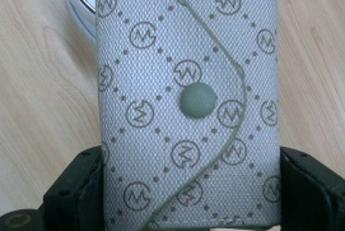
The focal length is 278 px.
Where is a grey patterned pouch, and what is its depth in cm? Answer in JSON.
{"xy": [186, 114], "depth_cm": 8.1}
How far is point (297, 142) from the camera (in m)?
0.275
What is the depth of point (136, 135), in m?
0.082
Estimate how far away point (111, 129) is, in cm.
8.3
